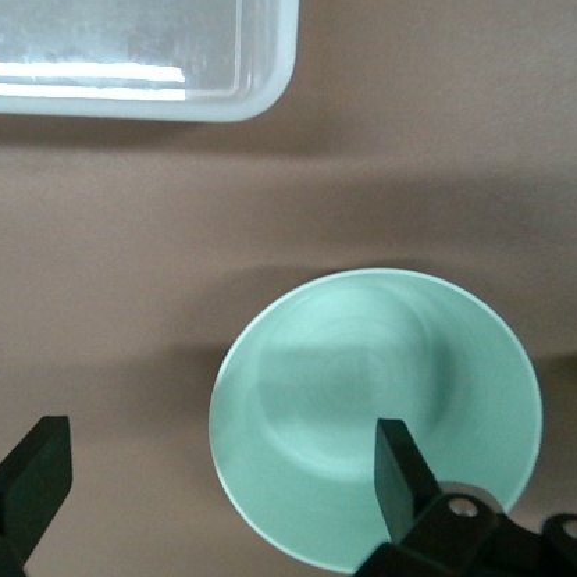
From where the fingers are now, what move reaches the bowl at pixel (363, 370)? Give all three directions. I need it in centimeters.
=> 5.7 centimeters right, 0.3 centimeters up and 7.2 centimeters forward, relative to the hand.
